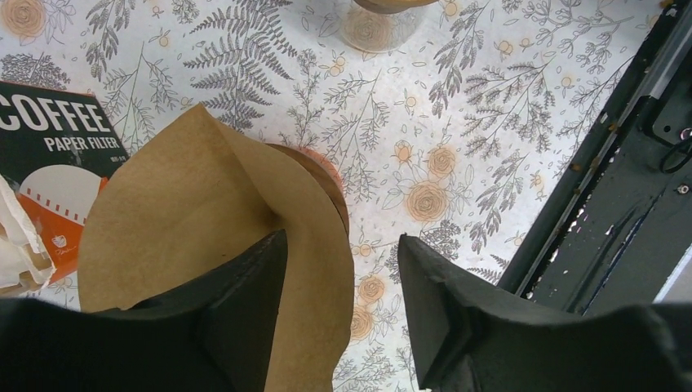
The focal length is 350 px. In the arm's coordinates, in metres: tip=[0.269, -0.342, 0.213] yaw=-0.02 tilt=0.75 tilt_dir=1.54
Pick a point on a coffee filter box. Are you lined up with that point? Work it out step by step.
Coffee filter box: at (64, 154)
Going straight down, the gripper lands at: (342, 243)
Gap right in the image ~ -0.212 m
Gap up in the image ~ 0.038 m
Image right, in the arm's axes = (cos(yaw), sin(yaw)) = (cos(-0.02), sin(-0.02)) = (1.000, -0.020)
Image up, in the arm's axes = (-sin(yaw), cos(yaw)) = (0.020, 1.000)
Move = gap right * image right + gap up * image up = -0.212 * (1.000, -0.020) + 0.038 * (0.020, 1.000) = (-0.211, 0.042) m
Target = tip + move = (0.269, -0.342) + (-0.211, 0.042) = (0.058, -0.300) m
Distance to move = sqrt((-0.211)**2 + 0.042**2) = 0.215 m
Lined up (within 0.02 m)? 0.215 >= 0.02, so no
